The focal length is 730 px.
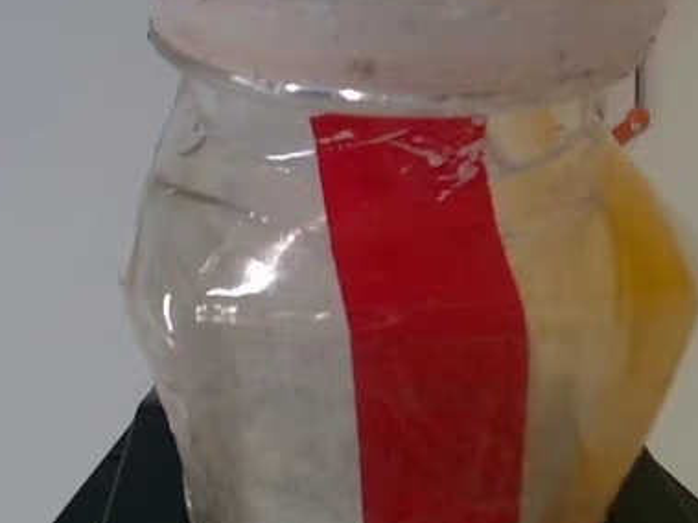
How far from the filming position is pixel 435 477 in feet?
0.20

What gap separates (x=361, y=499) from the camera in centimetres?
6.3

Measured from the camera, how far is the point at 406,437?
62 mm

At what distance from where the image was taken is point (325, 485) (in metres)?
0.06

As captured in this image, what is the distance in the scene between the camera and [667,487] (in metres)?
0.07

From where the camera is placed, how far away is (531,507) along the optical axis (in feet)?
0.21

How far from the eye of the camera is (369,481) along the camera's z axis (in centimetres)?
6.2

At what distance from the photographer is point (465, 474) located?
0.06 metres
